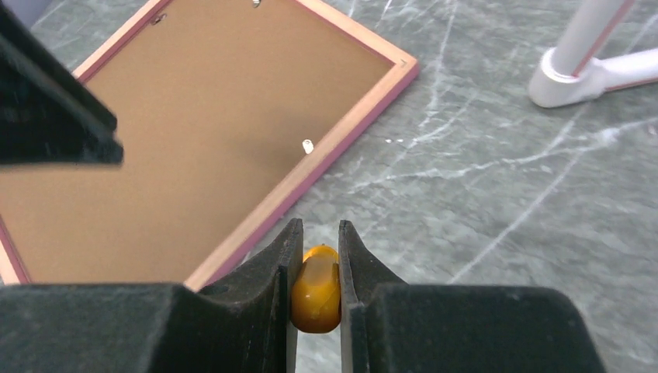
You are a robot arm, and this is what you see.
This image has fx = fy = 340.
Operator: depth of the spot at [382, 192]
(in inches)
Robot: Its depth is about 11.8 in.
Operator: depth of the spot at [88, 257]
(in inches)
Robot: Its depth is about 13.3 in.
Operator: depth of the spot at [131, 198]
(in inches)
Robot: Its depth is about 13.7 in.
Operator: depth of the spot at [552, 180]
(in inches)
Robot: Its depth is about 10.6 in.
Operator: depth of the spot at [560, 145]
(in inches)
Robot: Its depth is about 10.9 in.
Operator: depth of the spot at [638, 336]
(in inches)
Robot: Its depth is about 8.9 in.
